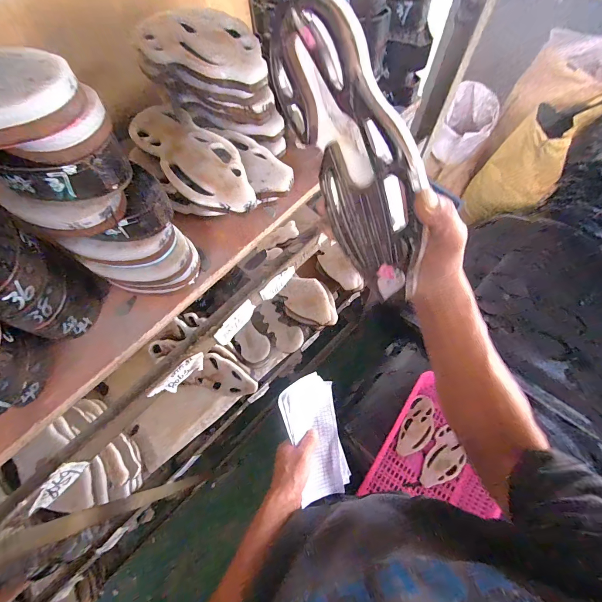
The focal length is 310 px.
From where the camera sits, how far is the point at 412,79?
52.2 centimetres

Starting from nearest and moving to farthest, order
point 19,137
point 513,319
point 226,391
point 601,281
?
1. point 19,137
2. point 226,391
3. point 513,319
4. point 601,281

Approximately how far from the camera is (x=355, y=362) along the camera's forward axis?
125.9 cm

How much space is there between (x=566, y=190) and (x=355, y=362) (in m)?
1.093

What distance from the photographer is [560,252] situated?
1.346 metres

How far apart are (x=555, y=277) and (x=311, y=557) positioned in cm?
160.2

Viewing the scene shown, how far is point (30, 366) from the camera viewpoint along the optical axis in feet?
1.192

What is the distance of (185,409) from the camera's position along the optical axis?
79.3 centimetres

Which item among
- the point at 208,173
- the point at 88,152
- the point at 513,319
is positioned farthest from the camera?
the point at 513,319

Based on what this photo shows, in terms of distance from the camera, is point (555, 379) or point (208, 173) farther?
point (555, 379)

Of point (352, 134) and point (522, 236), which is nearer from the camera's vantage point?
point (352, 134)

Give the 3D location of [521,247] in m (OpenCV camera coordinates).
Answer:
(0.990, -0.237, 1.400)

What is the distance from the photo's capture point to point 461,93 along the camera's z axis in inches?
63.72

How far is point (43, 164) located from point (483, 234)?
63.57 inches

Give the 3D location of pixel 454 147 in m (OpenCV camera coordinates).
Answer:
(0.756, -0.753, 1.557)

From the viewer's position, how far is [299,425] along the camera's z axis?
20.98 inches

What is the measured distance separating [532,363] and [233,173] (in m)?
1.211

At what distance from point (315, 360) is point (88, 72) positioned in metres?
1.094

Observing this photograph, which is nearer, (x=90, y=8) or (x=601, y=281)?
(x=90, y=8)

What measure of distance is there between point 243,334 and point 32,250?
52.9 cm

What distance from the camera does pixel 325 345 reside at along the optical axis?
1310 mm

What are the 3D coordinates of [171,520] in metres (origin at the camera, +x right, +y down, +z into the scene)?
(-0.530, 0.904, 1.218)

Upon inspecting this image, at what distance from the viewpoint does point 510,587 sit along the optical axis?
21.0cm
